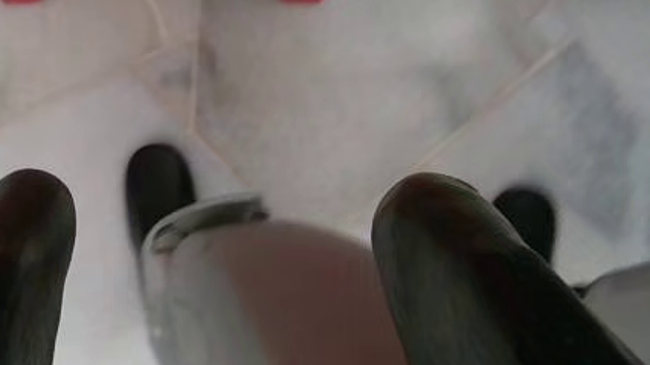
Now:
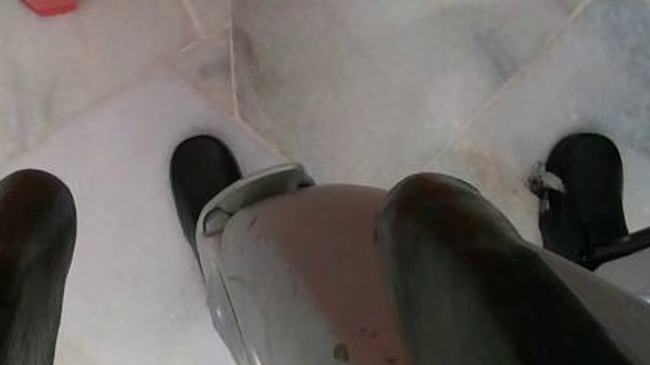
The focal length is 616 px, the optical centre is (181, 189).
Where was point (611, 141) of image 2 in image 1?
[550, 199]
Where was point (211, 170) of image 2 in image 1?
[164, 181]
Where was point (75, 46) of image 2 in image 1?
[37, 38]
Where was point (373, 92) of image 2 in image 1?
[330, 122]
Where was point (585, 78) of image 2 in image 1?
[534, 134]
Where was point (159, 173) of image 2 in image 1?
[110, 178]
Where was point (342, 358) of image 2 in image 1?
moved
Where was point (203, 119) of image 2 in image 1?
[160, 128]
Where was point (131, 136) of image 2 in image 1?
[84, 137]
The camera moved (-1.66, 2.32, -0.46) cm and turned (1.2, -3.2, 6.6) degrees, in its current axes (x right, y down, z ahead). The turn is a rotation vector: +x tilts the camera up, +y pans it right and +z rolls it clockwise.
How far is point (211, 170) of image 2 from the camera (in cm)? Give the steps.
Match in image 1: (164, 181)
Lens distortion: small
Without the rotation = (164, 181) rotated by (-1.2, 3.2, -6.6) degrees = (198, 194)
Shift in y = 194 - 170 = 24 px
Pixels from centre = 194 - 189 = 5 px
Depth = (focal length * move down - pixels from centre * move ahead) / shift = (616 * 2.32 - 5 * (-0.46)) / 24 = (1429.12 - (-2.3)) / 24 = 1431.42 / 24 = 59.6 cm
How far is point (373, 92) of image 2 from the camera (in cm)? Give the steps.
Match in image 1: (330, 122)
Lens distortion: small
Without the rotation = (330, 122) rotated by (-1.2, 3.2, -6.6) degrees = (358, 115)
Shift in y = 115 - 92 = 23 px
Pixels from centre = 115 - 189 = -74 px
Depth = (focal length * move down - pixels from centre * move ahead) / shift = (616 * 2.32 - (-74) * (-0.46)) / 23 = (1429.12 - 34.04) / 23 = 1395.08 / 23 = 60.7 cm
